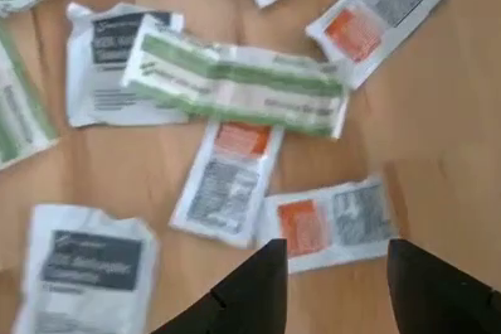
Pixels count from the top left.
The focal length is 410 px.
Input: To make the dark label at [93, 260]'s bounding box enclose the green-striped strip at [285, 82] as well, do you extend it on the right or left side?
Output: right
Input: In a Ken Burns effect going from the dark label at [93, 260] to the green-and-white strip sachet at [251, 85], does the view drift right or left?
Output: right
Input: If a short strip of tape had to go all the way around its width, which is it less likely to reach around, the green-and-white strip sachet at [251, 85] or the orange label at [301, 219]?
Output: the green-and-white strip sachet
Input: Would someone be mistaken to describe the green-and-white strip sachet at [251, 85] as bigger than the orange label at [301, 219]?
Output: no
